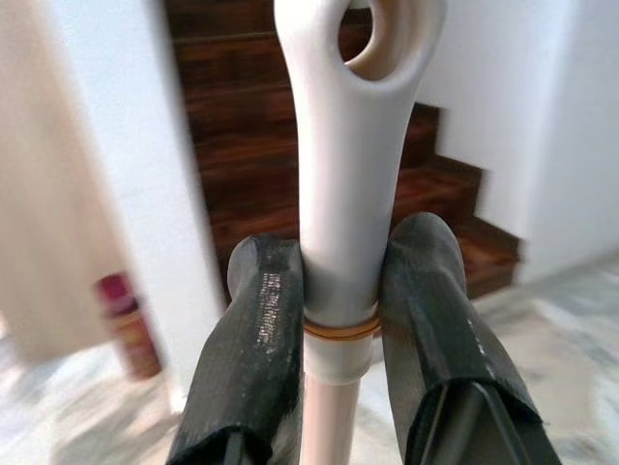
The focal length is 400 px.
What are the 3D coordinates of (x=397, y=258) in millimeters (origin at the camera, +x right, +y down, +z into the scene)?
(18, 6, 85)

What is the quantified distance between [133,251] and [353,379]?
0.76 m

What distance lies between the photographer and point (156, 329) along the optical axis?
84.8 cm

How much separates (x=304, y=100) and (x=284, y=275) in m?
0.03

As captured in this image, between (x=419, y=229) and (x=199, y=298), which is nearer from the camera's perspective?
(x=419, y=229)

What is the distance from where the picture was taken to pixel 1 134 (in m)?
0.92

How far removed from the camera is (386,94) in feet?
0.22

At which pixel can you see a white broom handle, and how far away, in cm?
[348,174], 7.4 cm

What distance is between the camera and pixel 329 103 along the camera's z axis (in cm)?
6.7

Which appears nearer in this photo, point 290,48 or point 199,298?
point 290,48

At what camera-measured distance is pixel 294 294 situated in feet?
0.24

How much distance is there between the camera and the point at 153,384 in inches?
43.43

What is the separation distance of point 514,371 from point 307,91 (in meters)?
0.06

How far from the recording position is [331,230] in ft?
0.27

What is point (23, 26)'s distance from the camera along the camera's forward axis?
2.796 feet

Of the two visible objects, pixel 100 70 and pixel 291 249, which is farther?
pixel 100 70

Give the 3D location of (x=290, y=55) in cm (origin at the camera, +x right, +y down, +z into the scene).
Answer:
(-0.4, -2.9, 6.5)

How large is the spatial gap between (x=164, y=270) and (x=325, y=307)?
2.565ft
